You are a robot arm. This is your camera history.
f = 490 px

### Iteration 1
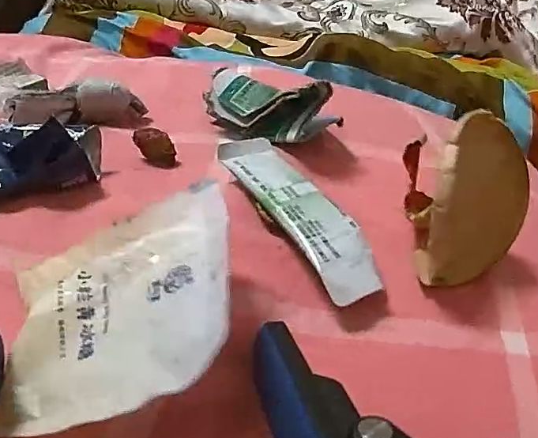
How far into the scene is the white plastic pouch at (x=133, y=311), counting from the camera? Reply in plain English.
From the viewpoint of this photo, the white plastic pouch at (x=133, y=311) is 10.9 centimetres away.
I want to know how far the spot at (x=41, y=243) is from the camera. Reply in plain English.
From the lens, the spot at (x=41, y=243) is about 14.7 centimetres away.
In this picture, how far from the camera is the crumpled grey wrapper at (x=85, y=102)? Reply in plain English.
In camera coordinates, the crumpled grey wrapper at (x=85, y=102) has a depth of 21.6 centimetres.

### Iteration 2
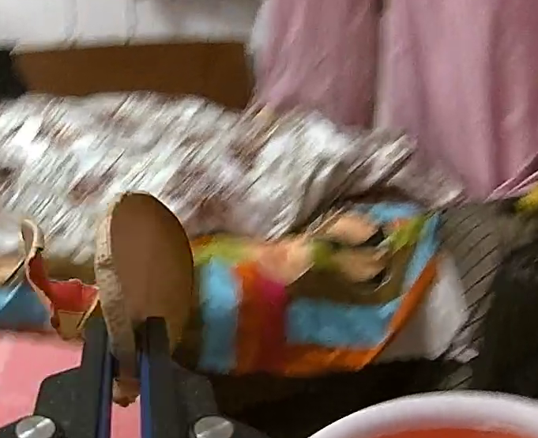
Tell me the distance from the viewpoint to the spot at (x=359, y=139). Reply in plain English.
The spot at (x=359, y=139) has a depth from the camera of 116.5 centimetres.
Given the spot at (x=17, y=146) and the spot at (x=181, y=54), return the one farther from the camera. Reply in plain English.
Of the spot at (x=17, y=146) and the spot at (x=181, y=54), the one farther from the camera is the spot at (x=181, y=54).
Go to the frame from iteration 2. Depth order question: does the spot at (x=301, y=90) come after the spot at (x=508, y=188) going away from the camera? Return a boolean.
true
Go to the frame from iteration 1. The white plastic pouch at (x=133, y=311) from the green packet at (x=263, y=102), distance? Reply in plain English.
The segment joining the white plastic pouch at (x=133, y=311) and the green packet at (x=263, y=102) has a length of 13.5 centimetres.
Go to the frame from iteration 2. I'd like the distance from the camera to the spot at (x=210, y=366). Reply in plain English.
The range from the camera to the spot at (x=210, y=366) is 69.4 centimetres.
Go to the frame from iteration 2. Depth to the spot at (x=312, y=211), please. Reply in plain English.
The range from the camera to the spot at (x=312, y=211) is 99.4 centimetres.
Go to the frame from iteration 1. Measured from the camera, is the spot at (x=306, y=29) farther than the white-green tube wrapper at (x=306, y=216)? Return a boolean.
true
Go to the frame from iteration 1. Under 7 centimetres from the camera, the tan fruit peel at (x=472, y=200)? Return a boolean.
false
